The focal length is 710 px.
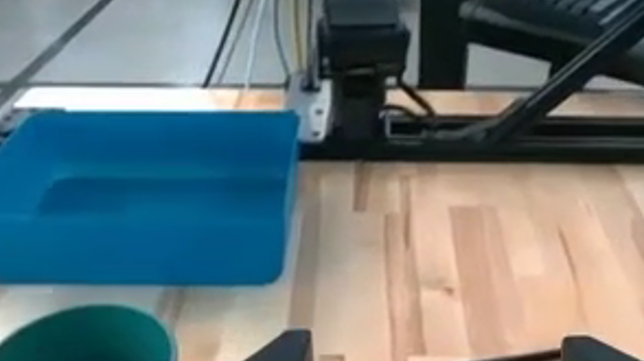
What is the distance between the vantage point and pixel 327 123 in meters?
0.73

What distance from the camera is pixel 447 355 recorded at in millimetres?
479

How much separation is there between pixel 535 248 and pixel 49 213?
43.2 centimetres

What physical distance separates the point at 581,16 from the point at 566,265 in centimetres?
38.7

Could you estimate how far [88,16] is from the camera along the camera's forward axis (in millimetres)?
3856

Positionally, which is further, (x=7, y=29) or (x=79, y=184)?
(x=7, y=29)

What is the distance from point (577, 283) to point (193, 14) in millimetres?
3584

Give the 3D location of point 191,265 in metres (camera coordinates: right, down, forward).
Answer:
(-0.098, 0.066, 0.545)

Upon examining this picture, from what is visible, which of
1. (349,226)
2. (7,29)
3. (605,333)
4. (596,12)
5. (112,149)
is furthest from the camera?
(7,29)

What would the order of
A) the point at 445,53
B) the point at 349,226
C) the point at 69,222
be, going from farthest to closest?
the point at 445,53, the point at 349,226, the point at 69,222

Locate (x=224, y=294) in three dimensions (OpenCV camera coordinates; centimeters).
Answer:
(-7.4, 8.8, 54.7)

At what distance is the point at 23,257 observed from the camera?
21.54 inches

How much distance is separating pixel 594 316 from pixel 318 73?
0.34 metres

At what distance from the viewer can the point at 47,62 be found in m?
3.32

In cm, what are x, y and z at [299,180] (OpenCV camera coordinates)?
(-2.1, 0.1, 69.3)

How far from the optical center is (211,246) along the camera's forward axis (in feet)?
1.75

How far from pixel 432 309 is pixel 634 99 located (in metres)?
0.46

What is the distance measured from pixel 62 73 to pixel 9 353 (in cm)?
310.8

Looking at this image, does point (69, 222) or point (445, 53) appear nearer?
point (69, 222)

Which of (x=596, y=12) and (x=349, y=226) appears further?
(x=596, y=12)

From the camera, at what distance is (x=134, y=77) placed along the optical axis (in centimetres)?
318.8

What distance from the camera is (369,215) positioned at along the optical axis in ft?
2.09

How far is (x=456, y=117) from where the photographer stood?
0.75m
